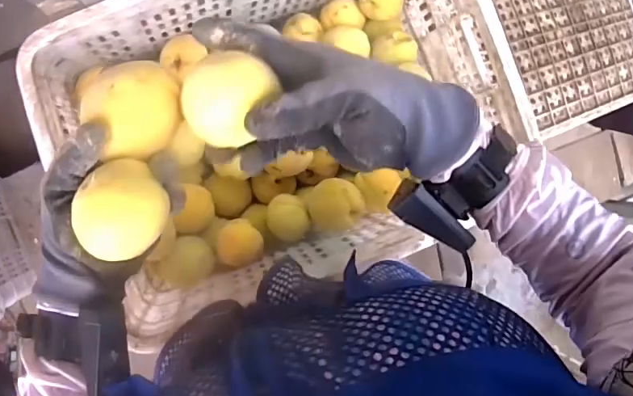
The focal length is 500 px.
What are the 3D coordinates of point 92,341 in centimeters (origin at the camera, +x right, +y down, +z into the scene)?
(-15.0, 9.9, 30.3)

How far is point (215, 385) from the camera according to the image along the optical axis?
26.9 cm

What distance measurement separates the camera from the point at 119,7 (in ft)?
1.513

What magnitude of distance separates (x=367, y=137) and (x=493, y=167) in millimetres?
96

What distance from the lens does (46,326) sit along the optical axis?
0.322 m

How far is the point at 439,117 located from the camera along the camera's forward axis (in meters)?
0.323

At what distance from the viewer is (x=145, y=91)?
0.319m

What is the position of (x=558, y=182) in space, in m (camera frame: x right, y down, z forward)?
(0.176, -0.010, 0.330)

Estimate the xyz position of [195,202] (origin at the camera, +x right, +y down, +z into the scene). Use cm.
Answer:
(-16.0, 0.7, 64.4)

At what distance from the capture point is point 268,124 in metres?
0.297

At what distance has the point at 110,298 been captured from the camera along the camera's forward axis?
0.329 metres

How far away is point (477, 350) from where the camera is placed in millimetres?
253

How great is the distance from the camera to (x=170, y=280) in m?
0.677
